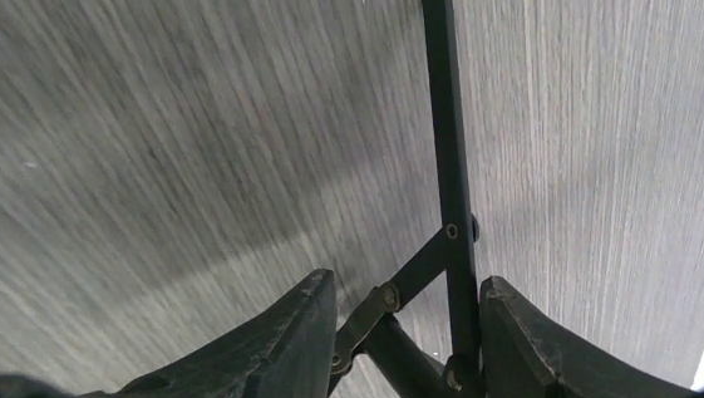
Input: For this image, determine the depth of pixel 468,363.
(A) 13.7 cm (B) 24.9 cm
Output: A
Input: is pixel 570,273 more distant from the lens than pixel 664,260
(A) No (B) Yes
Output: A
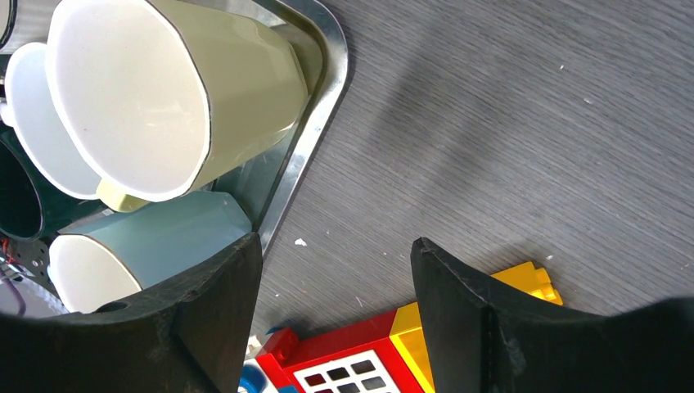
Input: For this image, determine the depth of pixel 275,187.
(A) 26.7 cm (B) 83.1 cm (C) 15.1 cm (D) 47.1 cm
Output: A
Input: is pixel 387,187 more distant from the lens than pixel 554,49
(A) No (B) Yes
Output: B
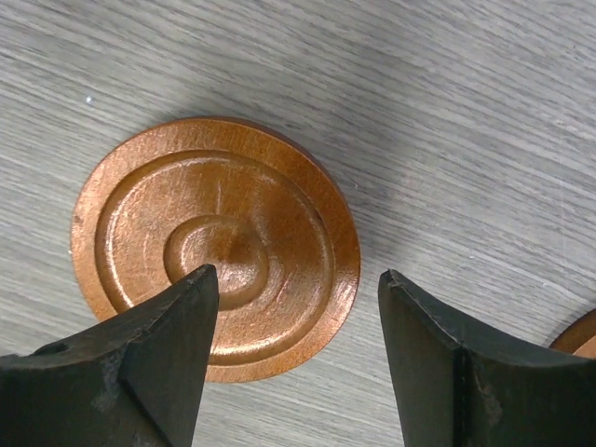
Input: For this image, determine the depth of pixel 572,55.
(A) 13.2 cm (B) 42.8 cm (C) 23.8 cm
Output: A
